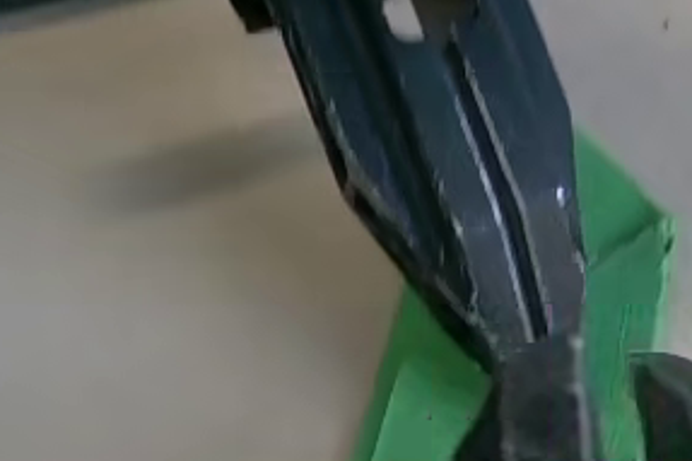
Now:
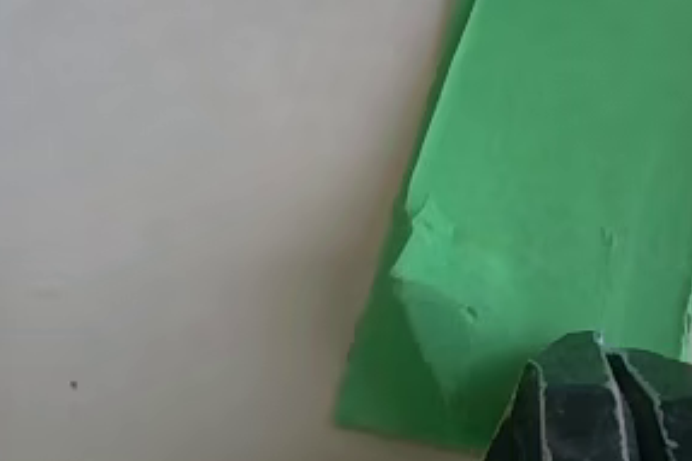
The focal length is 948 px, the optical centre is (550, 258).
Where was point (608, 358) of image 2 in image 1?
on the gripper
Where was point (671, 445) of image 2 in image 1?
on the gripper
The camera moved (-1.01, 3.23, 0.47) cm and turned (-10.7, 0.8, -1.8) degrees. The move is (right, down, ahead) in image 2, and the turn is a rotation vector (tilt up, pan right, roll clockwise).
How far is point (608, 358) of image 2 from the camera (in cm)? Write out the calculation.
Match in image 1: it moves with the camera, so can't triangulate
Depth by eye ≈ 9.3 cm
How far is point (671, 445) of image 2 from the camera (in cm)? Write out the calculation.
Match in image 1: it moves with the camera, so can't triangulate
Depth by eye ≈ 7.2 cm
